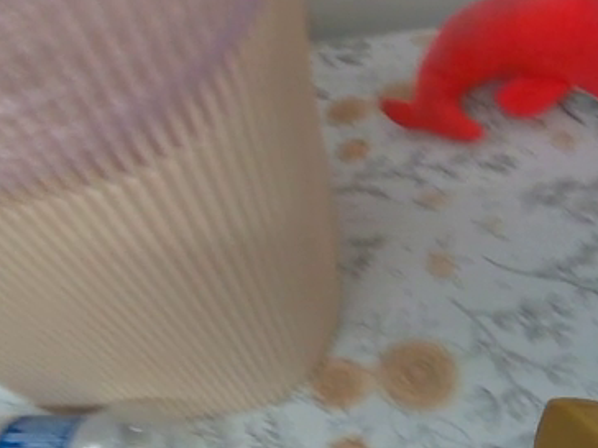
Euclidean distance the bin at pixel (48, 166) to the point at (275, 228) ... 97 mm
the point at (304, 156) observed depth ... 241 mm
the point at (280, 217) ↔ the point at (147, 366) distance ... 100 mm
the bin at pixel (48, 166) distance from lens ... 159 mm
